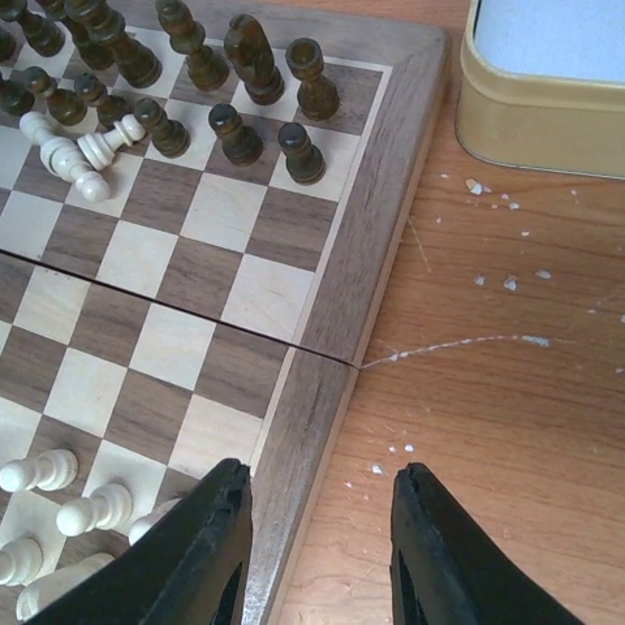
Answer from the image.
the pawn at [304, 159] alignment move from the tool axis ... Left by 0.9 cm, up by 3.4 cm.
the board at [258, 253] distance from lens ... 20.3 cm.
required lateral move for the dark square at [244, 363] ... Left.
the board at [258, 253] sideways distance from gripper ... Left by 2.8 cm.
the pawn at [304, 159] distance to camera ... 19.3 cm.
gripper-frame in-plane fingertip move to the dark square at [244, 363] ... Left by 3.2 cm, down by 3.6 cm.
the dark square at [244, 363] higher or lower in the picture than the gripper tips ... Higher.
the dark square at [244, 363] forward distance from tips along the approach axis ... 9.3 cm.
